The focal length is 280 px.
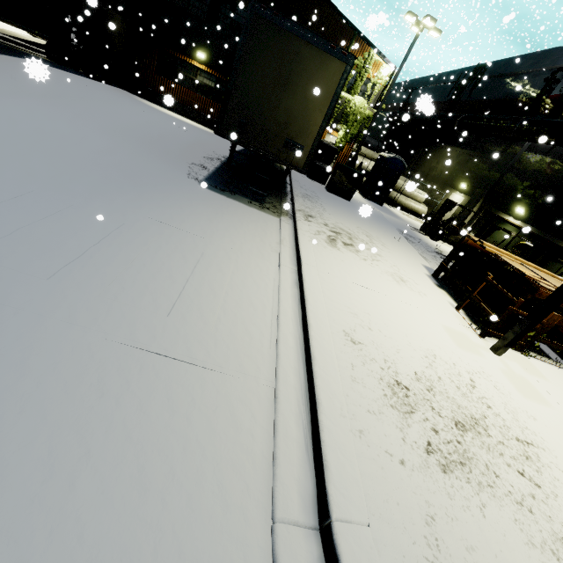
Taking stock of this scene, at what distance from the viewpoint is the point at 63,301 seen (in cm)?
312

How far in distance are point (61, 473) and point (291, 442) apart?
185 cm

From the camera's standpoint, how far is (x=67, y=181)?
523 cm

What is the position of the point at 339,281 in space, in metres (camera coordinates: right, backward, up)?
(1.20, -5.84, -0.01)

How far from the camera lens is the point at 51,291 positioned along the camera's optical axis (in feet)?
10.4

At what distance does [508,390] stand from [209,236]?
6275mm

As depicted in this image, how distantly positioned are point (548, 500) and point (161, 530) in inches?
167

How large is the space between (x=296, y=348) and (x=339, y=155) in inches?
835

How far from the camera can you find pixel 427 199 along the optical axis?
73.5 feet

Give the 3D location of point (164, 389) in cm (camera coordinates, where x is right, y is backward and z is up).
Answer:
(-116, -279, -107)

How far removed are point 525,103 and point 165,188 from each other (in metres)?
21.4

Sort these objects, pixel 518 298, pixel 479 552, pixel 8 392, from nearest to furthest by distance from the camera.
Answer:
pixel 8 392
pixel 479 552
pixel 518 298

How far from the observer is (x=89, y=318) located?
3.08 metres

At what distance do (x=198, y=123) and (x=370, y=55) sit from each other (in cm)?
1275

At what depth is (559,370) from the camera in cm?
688

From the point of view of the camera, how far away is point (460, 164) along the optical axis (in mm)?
20125

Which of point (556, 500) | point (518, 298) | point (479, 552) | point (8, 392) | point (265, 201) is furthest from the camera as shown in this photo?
point (265, 201)

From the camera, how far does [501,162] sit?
16.4 meters

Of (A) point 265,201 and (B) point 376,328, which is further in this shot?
(A) point 265,201

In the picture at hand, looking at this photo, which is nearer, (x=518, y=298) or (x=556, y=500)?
(x=556, y=500)

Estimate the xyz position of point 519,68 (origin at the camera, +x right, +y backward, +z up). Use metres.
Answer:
(14.89, -17.61, 13.34)

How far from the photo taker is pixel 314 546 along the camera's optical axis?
7.14 ft

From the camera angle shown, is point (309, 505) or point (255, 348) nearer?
point (309, 505)
